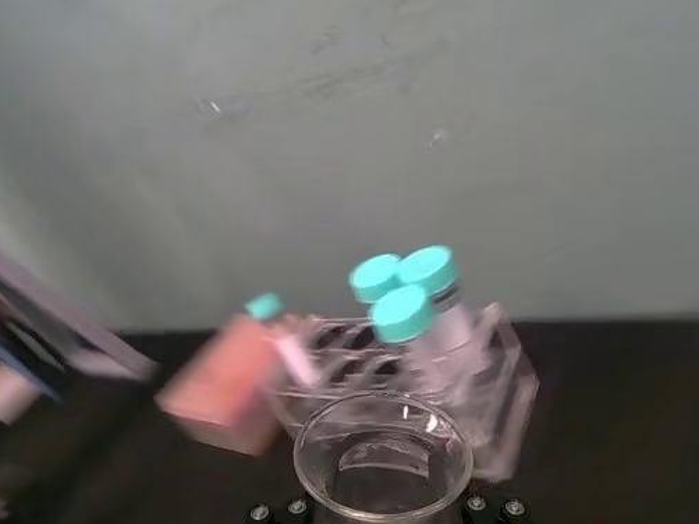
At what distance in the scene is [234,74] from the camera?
0.76 metres

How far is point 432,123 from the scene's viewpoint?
67.3 centimetres

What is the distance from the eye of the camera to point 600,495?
297 millimetres

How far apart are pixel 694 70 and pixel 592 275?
27.6cm

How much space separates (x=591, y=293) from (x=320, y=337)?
0.46 m

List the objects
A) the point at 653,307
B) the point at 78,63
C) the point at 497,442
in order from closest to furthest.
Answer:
the point at 497,442
the point at 653,307
the point at 78,63

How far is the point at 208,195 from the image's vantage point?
0.96 meters

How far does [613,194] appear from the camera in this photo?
627 millimetres

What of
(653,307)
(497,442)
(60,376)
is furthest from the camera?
(60,376)

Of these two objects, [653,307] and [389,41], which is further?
[653,307]

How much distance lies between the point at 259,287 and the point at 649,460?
33.46 inches

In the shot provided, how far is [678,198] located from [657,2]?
0.690 ft

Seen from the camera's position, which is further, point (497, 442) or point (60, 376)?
point (60, 376)

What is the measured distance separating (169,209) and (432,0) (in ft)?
2.16

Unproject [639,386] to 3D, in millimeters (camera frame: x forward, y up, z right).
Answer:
(333, -76, 176)

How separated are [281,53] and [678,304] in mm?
590

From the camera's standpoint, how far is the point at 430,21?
1.949ft

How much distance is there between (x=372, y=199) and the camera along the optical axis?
31.38 inches

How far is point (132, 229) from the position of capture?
115.1 cm

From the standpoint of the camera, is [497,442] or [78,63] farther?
[78,63]

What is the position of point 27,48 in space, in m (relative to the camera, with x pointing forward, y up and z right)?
(0.927, 0.367, -0.553)

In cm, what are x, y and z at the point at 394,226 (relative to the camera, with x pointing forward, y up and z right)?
(80.9, 5.2, 6.6)

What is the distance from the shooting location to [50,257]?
143.0 cm
